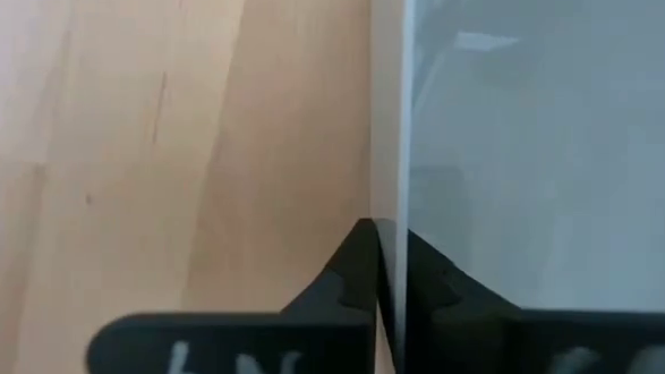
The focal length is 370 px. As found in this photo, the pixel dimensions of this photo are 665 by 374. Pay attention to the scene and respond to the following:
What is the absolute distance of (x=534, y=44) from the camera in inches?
4.57

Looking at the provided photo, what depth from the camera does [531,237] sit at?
12.4 cm

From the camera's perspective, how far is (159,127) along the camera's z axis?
4.26 inches

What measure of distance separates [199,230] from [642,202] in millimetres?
152

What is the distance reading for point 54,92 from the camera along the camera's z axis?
0.104m

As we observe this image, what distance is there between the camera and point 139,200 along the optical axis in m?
0.110

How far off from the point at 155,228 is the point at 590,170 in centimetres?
14.4

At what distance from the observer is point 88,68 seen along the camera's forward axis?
104 mm

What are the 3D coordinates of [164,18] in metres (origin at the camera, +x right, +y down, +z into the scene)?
(-0.048, -0.048, 0.104)

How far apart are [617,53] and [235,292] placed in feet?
0.487

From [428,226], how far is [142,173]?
3.56 inches

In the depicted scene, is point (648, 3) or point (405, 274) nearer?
point (405, 274)

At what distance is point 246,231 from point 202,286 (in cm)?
2.2

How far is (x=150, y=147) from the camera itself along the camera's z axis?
0.357 feet

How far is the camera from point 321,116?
112mm

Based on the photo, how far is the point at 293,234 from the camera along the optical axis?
117 mm

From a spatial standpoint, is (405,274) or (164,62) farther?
(164,62)

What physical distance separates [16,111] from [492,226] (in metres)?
0.148

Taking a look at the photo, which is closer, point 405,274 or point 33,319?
point 405,274

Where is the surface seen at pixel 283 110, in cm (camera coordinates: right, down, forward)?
(-1.5, -2.3, 11.1)

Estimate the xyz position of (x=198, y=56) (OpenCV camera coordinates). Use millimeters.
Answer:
(-39, -38, 107)
